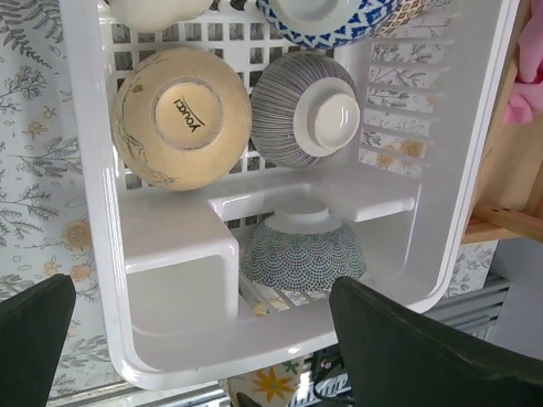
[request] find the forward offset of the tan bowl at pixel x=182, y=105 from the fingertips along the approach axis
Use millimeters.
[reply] Close to 168 mm.
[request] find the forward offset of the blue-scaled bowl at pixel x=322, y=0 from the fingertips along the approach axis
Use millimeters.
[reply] Close to 221 mm.
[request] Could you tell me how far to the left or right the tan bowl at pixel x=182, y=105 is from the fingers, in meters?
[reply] That's 0.015 m to the left.
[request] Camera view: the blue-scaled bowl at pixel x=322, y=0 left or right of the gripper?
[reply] Right, judging by the image.
